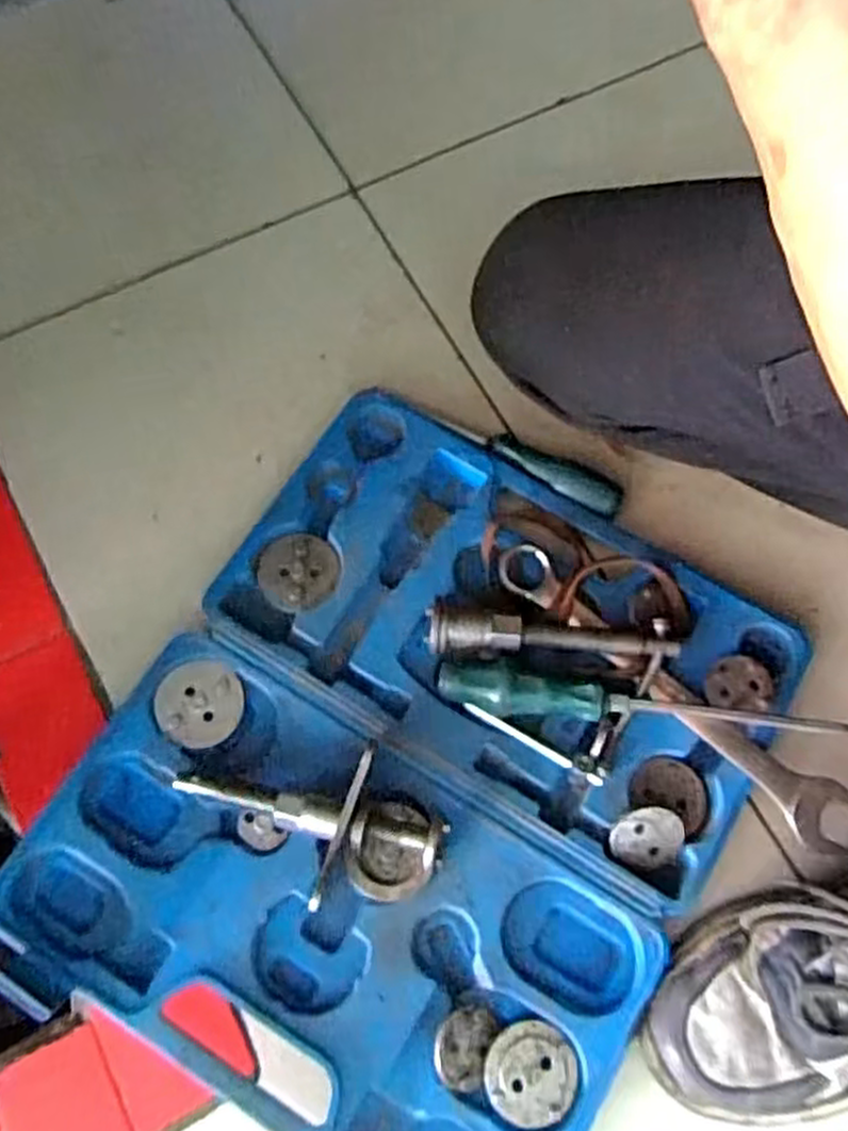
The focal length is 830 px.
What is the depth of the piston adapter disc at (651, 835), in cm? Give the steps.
Opposite edges: (607, 838), (685, 838)
Physical span: about 4.6 cm
Span in the image = 685 - 607 = 78 px
Depth = focal length * physical span / span in the image = 830 * 4.6 / 78 = 48.9 cm
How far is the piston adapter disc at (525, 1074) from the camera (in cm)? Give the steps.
Opposite edges: (530, 1019), (530, 1130)
Physical span: about 6.1 cm
Span in the image = 1130 - 1019 = 111 px
Depth = focal length * physical span / span in the image = 830 * 6.1 / 111 = 45.6 cm
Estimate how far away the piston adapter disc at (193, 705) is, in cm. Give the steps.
Opposite edges: (152, 707), (245, 706)
Physical span: about 5.7 cm
Span in the image = sqrt((245 - 152)^2 + (707 - 706)^2) = 93 px
Depth = focal length * physical span / span in the image = 830 * 5.7 / 93 = 50.9 cm
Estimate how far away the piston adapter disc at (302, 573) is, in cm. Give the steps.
Opposite edges: (254, 572), (341, 572)
Physical span: about 5.6 cm
Span in the image = 341 - 254 = 87 px
Depth = focal length * physical span / span in the image = 830 * 5.6 / 87 = 53.4 cm
